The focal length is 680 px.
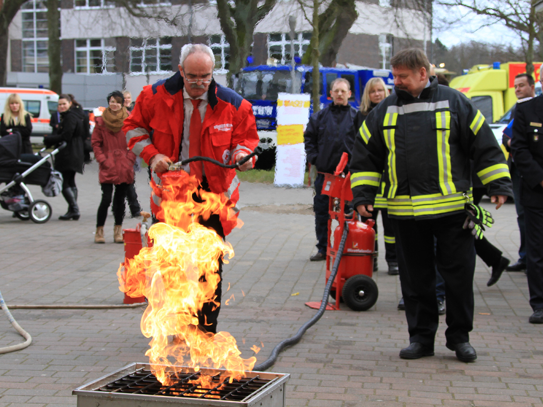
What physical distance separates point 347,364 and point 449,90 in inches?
76.9

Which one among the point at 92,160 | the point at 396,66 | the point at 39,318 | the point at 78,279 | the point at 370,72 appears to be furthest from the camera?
the point at 370,72

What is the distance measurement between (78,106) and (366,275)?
727 cm

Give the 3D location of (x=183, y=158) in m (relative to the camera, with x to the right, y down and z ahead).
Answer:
(-0.56, -0.29, 4.37)

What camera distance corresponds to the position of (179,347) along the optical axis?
15.2 ft

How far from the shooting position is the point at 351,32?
98.3 ft

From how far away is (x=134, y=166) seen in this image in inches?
373

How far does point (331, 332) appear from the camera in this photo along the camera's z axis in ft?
17.5

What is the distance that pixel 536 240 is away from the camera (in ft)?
18.7

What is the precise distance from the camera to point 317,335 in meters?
5.26

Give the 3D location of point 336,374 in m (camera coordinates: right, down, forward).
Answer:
(0.41, 1.09, 4.30)

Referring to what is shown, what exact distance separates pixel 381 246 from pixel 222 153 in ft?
19.5

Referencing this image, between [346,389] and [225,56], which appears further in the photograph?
[225,56]

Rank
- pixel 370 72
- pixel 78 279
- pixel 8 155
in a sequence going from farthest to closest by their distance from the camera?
pixel 370 72
pixel 8 155
pixel 78 279

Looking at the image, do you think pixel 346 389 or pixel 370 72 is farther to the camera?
pixel 370 72

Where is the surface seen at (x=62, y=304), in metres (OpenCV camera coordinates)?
(-1.88, 0.91, 6.18)

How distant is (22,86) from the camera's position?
4221cm

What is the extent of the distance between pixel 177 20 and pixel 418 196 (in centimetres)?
991

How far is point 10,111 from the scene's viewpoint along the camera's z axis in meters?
11.9

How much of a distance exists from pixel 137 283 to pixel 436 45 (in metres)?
50.1

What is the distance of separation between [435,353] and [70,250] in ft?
18.4

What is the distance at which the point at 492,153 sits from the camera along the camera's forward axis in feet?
14.5

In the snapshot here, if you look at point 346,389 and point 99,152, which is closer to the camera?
point 346,389
